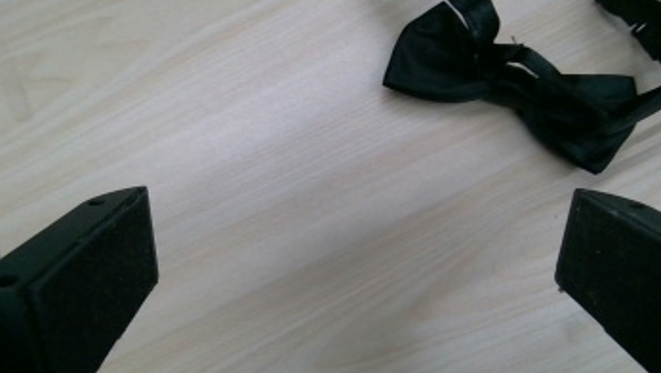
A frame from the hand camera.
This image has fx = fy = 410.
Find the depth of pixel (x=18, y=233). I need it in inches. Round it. 7 in.
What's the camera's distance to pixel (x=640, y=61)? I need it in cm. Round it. 18 cm.
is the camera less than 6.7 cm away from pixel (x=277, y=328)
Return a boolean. False
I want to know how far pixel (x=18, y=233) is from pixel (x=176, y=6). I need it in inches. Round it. 5 in.
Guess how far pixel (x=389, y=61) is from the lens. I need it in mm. 180 mm.
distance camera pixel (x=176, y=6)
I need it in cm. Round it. 20 cm.
